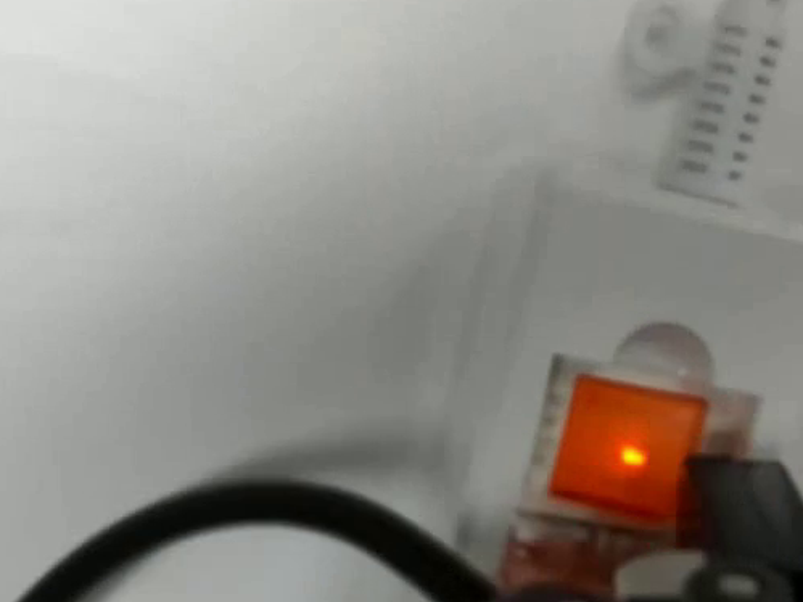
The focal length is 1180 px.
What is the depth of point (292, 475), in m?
0.209
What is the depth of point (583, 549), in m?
0.186
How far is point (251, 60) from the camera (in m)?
0.192
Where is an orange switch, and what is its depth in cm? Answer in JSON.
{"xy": [631, 427], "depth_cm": 18.4}
